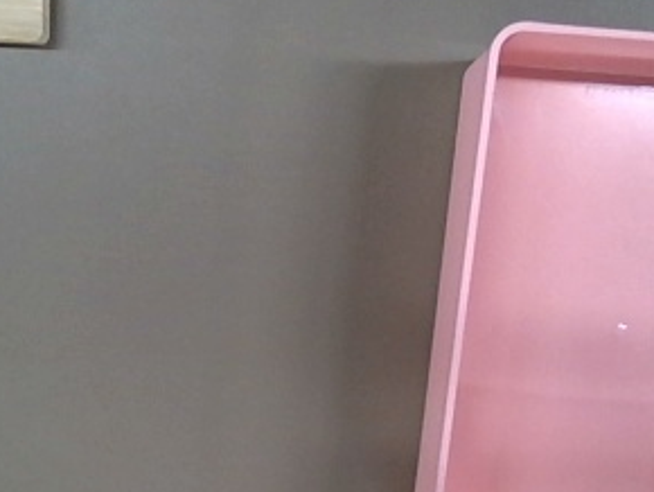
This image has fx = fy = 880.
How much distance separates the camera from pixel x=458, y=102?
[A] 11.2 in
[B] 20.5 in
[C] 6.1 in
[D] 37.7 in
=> B
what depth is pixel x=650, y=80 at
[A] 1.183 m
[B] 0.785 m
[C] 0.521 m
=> C
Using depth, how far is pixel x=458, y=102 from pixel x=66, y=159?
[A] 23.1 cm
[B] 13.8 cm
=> A
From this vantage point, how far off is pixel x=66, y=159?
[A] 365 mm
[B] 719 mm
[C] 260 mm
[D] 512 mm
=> D
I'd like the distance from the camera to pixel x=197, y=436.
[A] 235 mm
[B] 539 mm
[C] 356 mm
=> B
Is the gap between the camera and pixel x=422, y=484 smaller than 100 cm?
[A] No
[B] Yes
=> B
